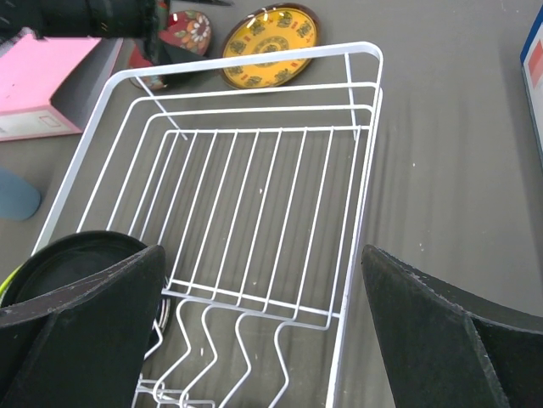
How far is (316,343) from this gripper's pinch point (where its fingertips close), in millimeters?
201

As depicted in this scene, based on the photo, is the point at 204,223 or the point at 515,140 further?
the point at 204,223

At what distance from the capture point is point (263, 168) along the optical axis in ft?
1.325

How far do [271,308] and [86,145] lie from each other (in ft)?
0.880

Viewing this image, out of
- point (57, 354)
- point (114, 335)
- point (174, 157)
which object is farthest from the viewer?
point (174, 157)

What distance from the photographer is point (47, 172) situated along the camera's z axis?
0.549 m

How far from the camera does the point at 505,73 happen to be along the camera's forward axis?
34.2cm

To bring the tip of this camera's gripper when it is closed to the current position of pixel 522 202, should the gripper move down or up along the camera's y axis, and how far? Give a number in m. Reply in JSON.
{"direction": "up", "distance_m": 0.024}

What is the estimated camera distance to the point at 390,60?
397 millimetres

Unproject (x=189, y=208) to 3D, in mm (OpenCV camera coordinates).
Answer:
(-103, 2, 421)

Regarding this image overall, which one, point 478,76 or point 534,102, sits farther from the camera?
point 478,76

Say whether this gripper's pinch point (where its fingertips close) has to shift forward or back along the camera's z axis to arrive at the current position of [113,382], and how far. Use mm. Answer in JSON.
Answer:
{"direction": "back", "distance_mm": 50}

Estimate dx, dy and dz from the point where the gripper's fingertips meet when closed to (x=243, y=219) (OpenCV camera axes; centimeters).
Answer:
(-2.9, -0.5, 23.9)

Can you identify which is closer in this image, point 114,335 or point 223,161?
point 114,335

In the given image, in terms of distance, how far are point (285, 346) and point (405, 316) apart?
24.1 centimetres

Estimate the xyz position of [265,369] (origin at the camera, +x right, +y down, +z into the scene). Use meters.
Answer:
(-0.006, 0.156, 0.319)

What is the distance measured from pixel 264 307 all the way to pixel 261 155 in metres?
0.180

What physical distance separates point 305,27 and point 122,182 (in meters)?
0.337

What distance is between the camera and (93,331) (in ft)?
0.288

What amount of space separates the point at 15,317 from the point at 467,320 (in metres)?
0.098

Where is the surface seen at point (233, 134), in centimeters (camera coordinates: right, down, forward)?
(-5.0, -9.5, 44.0)

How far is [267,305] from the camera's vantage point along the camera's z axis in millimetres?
341

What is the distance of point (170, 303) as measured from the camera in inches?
14.97

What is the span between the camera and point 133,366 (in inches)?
4.51

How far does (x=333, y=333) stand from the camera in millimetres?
310

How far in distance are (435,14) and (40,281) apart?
20.07 inches

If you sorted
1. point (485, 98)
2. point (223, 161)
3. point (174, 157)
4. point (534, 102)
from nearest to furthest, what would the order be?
point (534, 102), point (485, 98), point (223, 161), point (174, 157)
